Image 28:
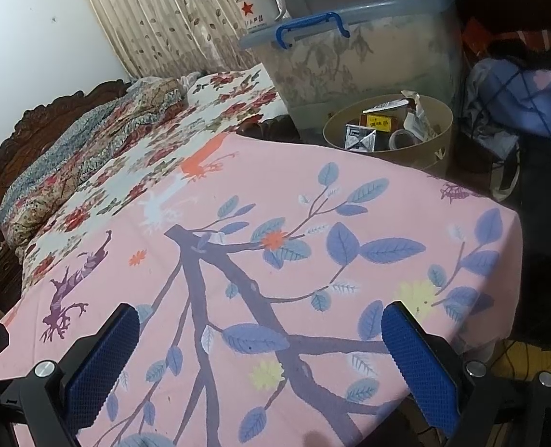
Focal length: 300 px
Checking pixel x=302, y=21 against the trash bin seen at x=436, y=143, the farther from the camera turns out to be pixel x=302, y=21.
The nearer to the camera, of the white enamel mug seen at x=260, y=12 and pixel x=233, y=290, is pixel x=233, y=290.
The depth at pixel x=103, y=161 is 135.7 cm.
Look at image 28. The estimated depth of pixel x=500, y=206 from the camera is 21.3 cm.
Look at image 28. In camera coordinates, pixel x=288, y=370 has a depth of 18.8 cm.
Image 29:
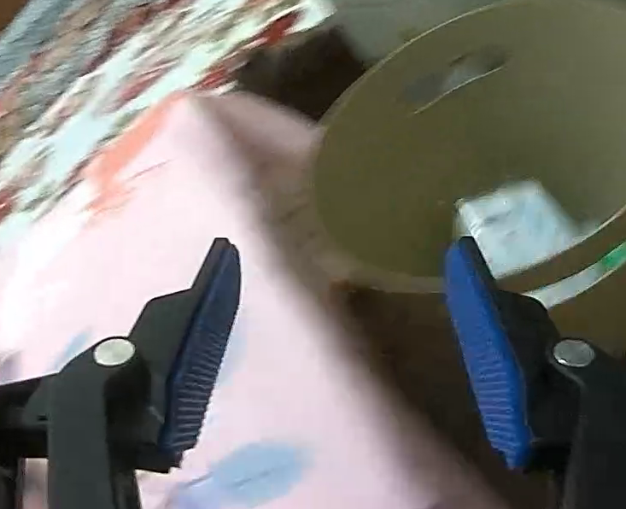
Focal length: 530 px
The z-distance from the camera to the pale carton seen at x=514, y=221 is 31.5 cm.
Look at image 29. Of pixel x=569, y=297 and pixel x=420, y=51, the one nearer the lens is pixel x=569, y=297.
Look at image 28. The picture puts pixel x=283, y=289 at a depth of 24.5 cm.
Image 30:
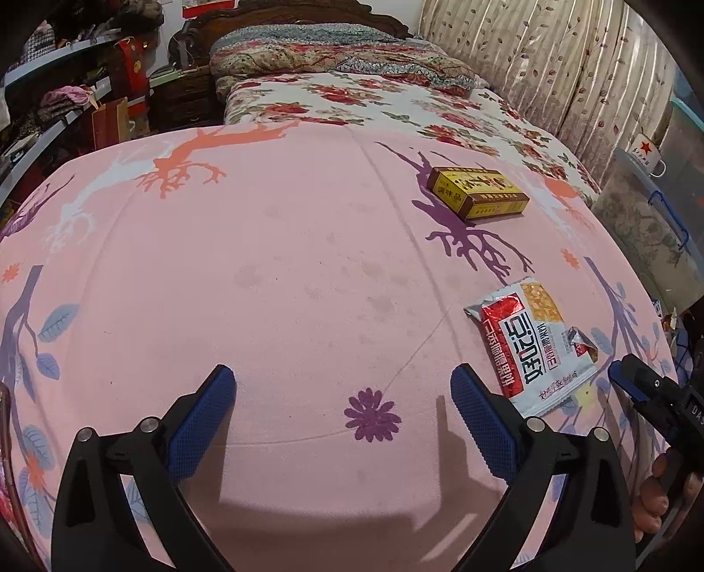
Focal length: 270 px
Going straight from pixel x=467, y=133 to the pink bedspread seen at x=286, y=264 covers 77.8 cm.
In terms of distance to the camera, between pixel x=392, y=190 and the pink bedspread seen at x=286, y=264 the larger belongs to pixel x=392, y=190.
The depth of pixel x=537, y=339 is 13.1 cm.
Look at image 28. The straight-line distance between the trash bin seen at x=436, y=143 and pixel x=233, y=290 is 32.0 cm.
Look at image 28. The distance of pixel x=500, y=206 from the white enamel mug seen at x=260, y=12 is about 60.1 cm.
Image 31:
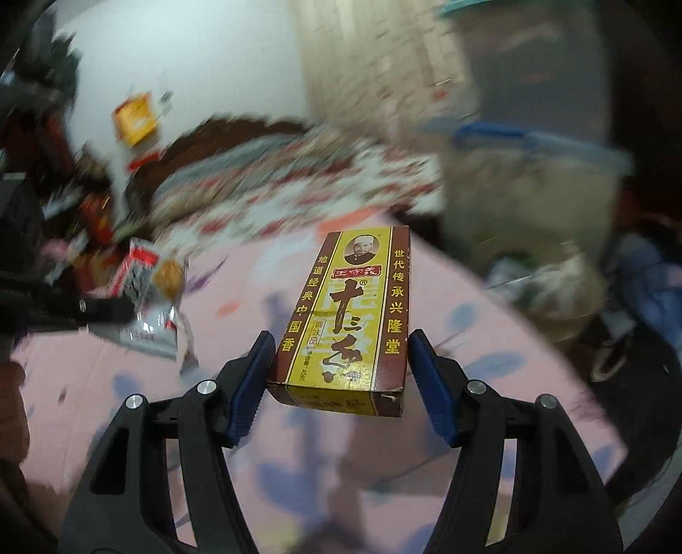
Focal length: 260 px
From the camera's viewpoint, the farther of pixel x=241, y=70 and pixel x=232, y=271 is pixel x=241, y=70.
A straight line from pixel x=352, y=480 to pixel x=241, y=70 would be 275.7 cm long.
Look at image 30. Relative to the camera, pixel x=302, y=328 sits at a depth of 13.9 cm.
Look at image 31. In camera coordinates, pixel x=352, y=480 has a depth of 12.7 cm.
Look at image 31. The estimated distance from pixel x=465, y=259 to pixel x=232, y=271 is 51.8 cm.
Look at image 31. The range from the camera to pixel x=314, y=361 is 10.7 cm.
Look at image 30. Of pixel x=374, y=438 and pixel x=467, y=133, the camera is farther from pixel x=467, y=133.
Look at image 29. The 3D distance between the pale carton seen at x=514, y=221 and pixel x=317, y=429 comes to 20.1 cm.
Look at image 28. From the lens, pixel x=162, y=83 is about 147.5 cm away.
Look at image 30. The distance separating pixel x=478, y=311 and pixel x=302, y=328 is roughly 10.9 cm.
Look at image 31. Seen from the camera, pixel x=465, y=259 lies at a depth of 59.3 cm.
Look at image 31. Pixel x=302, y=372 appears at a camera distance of 10.3 cm.
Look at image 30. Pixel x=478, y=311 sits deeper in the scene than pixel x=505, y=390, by 2.6 cm.
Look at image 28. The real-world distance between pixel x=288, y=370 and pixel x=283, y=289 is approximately 7.4 cm.
